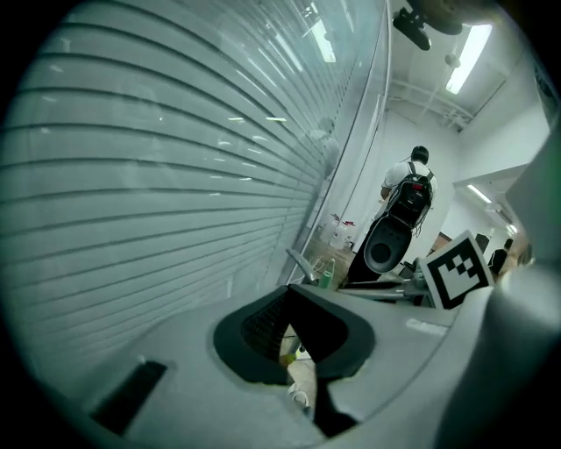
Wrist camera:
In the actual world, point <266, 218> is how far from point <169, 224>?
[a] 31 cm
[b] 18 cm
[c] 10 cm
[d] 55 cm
b

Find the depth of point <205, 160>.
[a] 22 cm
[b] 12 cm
b

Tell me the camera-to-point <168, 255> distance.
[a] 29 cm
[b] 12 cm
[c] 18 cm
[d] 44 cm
b

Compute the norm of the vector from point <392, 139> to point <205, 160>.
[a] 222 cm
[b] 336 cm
b

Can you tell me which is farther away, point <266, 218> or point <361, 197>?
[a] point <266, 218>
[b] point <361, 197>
b

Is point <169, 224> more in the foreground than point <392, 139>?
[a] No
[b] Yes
b

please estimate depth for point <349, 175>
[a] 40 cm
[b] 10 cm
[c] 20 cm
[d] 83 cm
d

